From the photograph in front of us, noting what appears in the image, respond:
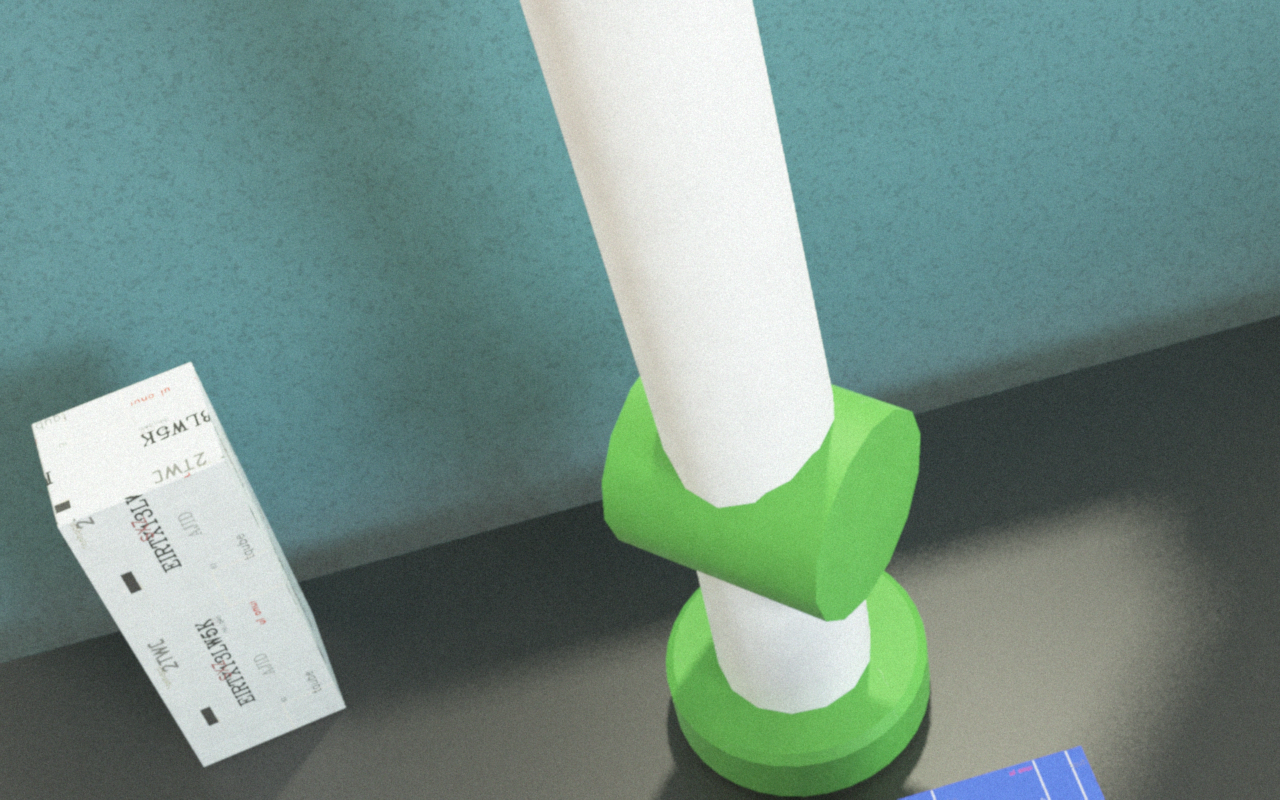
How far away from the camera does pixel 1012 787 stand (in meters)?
0.78

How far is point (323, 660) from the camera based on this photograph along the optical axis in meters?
1.03

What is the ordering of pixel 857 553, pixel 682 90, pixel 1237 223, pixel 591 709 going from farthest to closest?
pixel 1237 223 → pixel 591 709 → pixel 857 553 → pixel 682 90

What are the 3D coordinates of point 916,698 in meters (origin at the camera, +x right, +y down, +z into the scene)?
(0.128, 0.138, 0.976)

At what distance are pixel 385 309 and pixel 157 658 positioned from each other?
0.20 meters

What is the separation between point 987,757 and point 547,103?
36.6cm

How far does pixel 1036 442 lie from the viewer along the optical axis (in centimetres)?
109.5

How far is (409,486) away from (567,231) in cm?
19.4

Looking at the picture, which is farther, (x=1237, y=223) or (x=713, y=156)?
(x=1237, y=223)

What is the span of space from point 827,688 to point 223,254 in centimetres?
34.9

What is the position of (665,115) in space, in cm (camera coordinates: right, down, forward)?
(0.8, -9.1, 67.6)

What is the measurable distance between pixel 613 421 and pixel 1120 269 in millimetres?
287

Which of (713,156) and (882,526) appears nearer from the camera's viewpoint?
(713,156)

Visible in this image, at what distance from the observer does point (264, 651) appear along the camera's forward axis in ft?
3.29

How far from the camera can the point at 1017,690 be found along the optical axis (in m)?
1.00

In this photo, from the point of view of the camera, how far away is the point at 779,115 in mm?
1014

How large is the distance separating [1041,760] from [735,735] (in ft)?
0.70

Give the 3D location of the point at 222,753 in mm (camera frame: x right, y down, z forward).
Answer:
(-206, 175, 1044)

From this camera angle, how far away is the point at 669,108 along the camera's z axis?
67.4 centimetres

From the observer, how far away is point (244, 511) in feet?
3.06

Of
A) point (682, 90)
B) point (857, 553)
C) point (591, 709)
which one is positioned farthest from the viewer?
point (591, 709)

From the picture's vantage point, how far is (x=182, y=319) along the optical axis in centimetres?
102.8

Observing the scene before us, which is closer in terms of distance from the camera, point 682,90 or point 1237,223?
point 682,90
